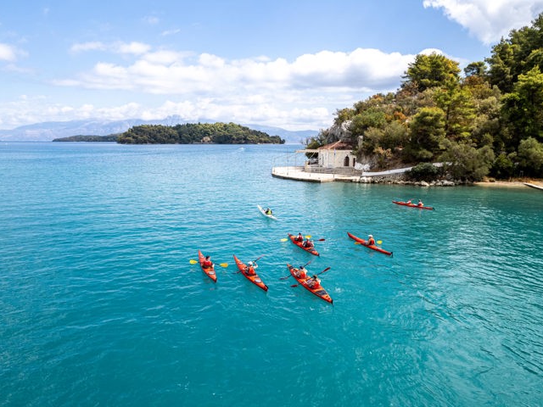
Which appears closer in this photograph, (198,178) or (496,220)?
(496,220)

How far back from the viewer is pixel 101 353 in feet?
48.7

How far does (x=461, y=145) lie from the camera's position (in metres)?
56.6

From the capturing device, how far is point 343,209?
136 feet

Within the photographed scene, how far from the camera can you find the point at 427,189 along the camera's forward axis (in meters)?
54.9

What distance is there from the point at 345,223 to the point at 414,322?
18491 millimetres

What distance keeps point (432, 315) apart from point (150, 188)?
4810 cm

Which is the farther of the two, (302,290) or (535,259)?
(535,259)

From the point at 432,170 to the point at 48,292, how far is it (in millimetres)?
57324

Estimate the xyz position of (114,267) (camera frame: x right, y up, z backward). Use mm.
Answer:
(-11100, -4524, -23597)

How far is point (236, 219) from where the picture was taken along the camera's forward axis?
36627 millimetres

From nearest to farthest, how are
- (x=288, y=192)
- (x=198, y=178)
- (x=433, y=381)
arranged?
(x=433, y=381)
(x=288, y=192)
(x=198, y=178)

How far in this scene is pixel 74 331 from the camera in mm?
16322

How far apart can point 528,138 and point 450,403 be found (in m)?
59.6

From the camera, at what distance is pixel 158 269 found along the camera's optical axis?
76.8 ft

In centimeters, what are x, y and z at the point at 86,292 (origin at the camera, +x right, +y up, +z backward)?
(-1110, -534, -2014)

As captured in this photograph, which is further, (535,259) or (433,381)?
(535,259)

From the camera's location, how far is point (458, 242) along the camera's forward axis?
29136mm

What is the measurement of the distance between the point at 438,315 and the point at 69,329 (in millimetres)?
18966

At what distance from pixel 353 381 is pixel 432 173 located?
5312cm

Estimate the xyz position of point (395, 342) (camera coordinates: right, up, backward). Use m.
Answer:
(5.90, -6.62, -15.64)

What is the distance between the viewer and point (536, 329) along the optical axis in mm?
16466

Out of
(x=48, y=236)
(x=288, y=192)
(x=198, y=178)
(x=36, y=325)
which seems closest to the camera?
(x=36, y=325)
